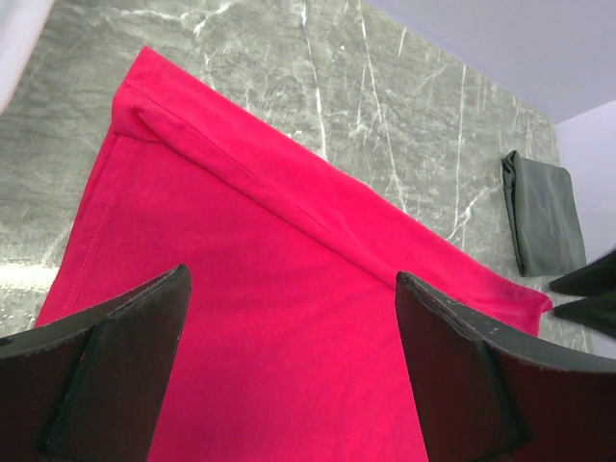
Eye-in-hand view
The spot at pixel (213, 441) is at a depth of 28.9 cm.
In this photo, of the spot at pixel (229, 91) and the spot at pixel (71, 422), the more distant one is the spot at pixel (229, 91).
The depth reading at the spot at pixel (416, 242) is 46.4 cm.
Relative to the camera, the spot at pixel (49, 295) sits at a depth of 24.9 cm.
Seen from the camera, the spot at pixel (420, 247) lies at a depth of 46.6 cm.
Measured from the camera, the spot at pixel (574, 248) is 68.6 cm away.
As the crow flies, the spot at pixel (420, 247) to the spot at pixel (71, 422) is 43.3 cm.
